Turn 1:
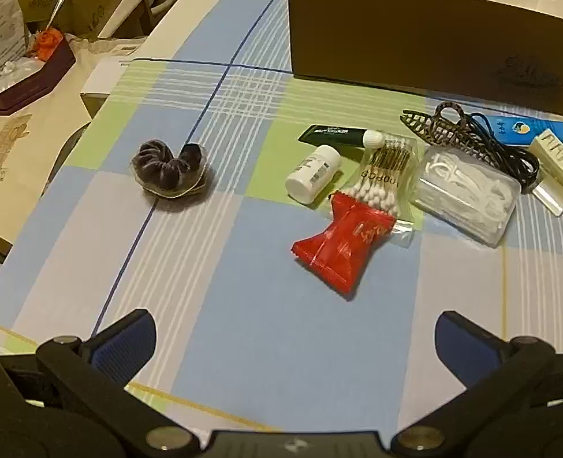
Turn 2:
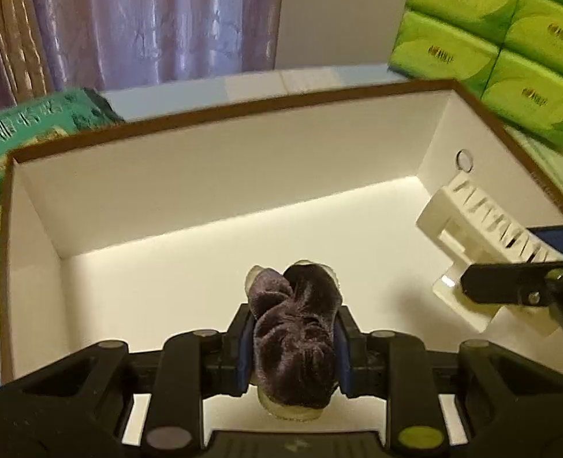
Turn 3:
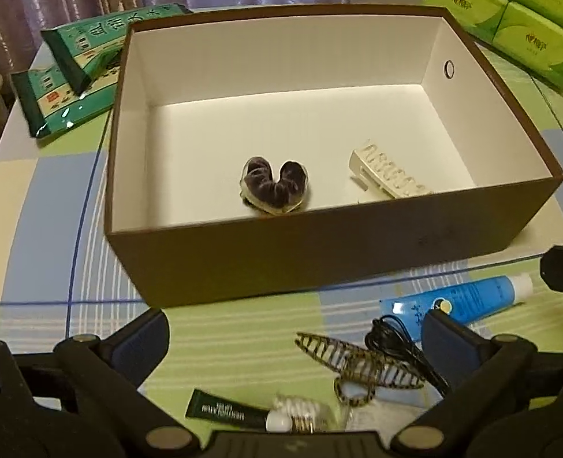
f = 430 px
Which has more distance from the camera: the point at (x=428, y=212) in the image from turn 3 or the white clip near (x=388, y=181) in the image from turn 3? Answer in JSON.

{"result": "white clip near (x=388, y=181) in the image from turn 3"}

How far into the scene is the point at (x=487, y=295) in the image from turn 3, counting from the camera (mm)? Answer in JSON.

{"result_mm": 342}

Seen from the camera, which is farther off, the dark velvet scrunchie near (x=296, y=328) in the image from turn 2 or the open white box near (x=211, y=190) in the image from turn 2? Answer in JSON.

{"result": "open white box"}

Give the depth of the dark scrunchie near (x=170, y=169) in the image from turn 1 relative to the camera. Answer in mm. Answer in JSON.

{"result_mm": 330}

